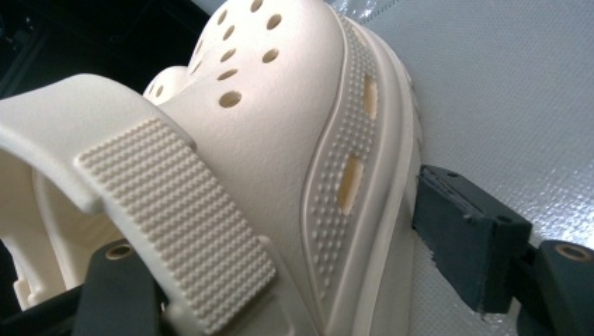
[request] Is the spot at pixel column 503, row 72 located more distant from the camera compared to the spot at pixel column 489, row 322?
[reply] yes
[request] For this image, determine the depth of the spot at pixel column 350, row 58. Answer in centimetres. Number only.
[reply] 10.1
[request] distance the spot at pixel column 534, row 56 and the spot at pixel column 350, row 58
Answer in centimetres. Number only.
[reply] 7.4
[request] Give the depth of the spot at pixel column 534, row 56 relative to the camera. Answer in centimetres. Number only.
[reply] 11.5
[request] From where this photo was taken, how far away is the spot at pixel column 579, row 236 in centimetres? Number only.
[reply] 8.9
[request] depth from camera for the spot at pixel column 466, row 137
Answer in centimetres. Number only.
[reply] 12.2
